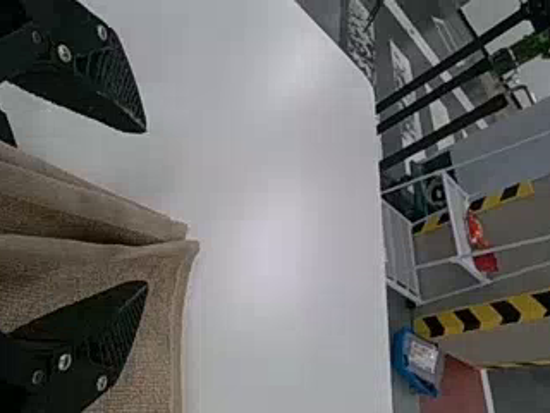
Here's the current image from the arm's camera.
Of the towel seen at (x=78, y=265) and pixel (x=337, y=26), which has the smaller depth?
The towel seen at (x=78, y=265) is the nearer one.
